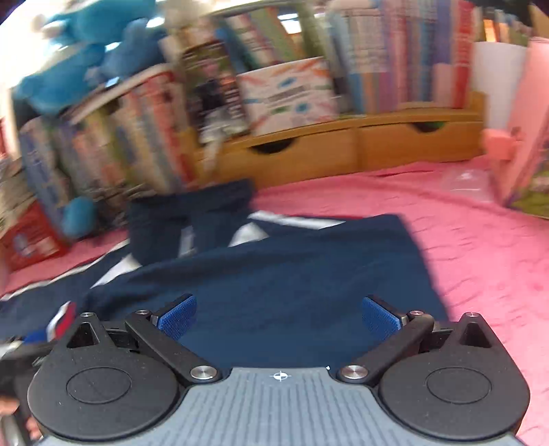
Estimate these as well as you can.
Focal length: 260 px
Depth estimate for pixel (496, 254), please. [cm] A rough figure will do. 19 cm
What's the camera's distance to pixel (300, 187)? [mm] 353 mm
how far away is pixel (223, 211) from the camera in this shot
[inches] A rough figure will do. 12 in
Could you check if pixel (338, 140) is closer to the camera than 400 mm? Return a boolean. True
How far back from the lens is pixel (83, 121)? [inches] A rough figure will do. 12 in
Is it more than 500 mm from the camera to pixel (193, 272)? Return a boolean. False
